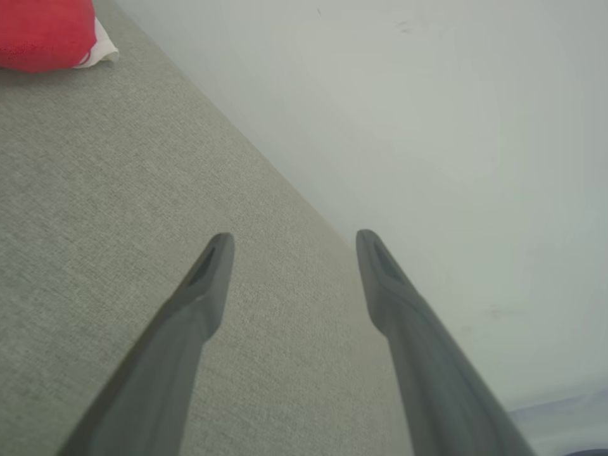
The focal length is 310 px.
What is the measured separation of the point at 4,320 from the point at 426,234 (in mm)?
713

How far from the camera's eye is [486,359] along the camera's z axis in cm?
94.8

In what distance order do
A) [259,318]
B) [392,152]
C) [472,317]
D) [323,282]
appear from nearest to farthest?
[259,318]
[323,282]
[392,152]
[472,317]

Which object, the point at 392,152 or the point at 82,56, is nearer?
the point at 82,56

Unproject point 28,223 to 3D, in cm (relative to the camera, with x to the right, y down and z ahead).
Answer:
(-14.9, -0.2, 16.5)

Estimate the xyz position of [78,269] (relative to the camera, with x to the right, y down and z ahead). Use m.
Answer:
(-0.127, 0.023, 0.174)

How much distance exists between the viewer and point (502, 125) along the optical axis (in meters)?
0.559

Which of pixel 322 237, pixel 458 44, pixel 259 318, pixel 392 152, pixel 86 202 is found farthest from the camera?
pixel 392 152

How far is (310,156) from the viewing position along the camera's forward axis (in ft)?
2.095

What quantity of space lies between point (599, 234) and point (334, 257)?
0.663 m

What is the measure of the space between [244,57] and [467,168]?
0.480m

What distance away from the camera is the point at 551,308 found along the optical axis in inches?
31.49

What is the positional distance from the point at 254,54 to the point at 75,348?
53.7 cm

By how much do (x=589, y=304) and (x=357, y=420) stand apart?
0.856 metres

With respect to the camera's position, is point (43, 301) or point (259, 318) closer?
point (43, 301)

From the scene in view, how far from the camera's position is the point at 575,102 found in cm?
52.0

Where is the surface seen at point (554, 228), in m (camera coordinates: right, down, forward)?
(0.555, 0.003, 0.667)

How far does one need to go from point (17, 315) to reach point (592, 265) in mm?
1001

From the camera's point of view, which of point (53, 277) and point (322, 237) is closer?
point (53, 277)

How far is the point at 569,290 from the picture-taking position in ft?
2.498

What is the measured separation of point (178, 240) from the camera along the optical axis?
9.24 inches

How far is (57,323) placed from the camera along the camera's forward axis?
0.156 m

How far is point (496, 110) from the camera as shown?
0.546m
